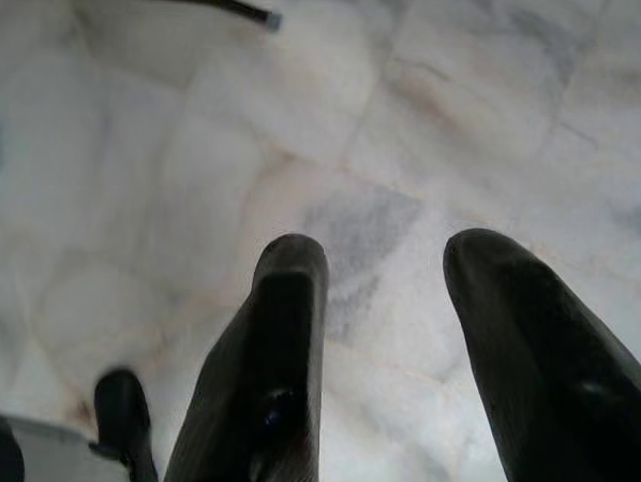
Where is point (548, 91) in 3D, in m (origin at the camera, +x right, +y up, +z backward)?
(0.359, 0.235, -0.668)

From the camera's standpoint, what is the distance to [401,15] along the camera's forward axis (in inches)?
26.68

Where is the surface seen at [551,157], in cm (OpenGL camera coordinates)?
(35.8, 13.0, -66.0)

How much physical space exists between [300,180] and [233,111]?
15.2 centimetres

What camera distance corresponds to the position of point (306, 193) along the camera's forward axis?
25.91 inches

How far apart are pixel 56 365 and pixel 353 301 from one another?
448 millimetres

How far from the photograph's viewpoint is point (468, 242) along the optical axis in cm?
9.3

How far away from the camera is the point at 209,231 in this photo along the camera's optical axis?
0.653 metres

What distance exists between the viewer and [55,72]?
77.8 centimetres

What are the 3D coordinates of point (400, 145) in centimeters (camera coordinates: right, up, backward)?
(12.4, 14.7, -66.3)

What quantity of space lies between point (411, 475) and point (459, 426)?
9.9 cm

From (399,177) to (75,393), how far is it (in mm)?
577

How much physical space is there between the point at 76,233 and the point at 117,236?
0.063 metres

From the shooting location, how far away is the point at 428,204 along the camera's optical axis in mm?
656

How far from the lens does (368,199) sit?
657 millimetres

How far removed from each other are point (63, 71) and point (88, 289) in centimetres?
41.3

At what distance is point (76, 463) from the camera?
0.419 m

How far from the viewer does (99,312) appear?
25.42 inches
